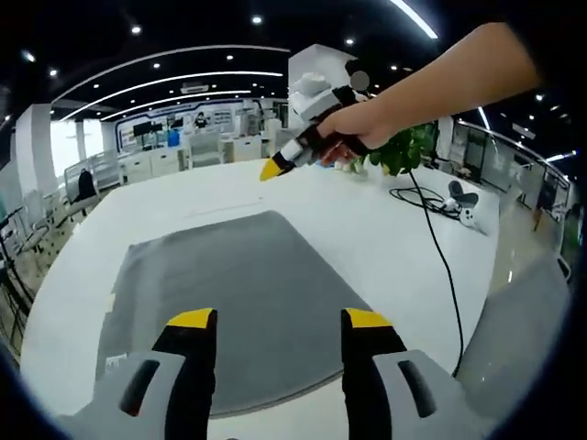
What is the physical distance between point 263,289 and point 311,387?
0.153 m

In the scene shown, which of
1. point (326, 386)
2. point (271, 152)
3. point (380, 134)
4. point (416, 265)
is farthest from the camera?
point (271, 152)

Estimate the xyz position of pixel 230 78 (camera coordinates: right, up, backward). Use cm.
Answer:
(-168.8, 433.3, -441.4)

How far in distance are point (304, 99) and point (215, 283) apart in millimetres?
312

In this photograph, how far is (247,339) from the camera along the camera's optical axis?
0.193m

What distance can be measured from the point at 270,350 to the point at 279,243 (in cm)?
21.1

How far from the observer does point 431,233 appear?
0.405 meters

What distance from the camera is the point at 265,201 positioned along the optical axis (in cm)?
54.6

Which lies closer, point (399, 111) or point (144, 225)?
point (399, 111)

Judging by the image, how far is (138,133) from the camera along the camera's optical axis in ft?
12.260

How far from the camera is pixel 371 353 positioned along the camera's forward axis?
63mm

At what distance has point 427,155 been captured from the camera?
148.0 centimetres

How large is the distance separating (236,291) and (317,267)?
0.439 feet

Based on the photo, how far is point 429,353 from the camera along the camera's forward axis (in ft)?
0.502

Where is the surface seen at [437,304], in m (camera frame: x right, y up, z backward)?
(0.235, -0.126, -0.219)

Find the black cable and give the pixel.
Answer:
(437, 247)

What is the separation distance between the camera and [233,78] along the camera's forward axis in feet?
14.572

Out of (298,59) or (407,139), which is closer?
(407,139)
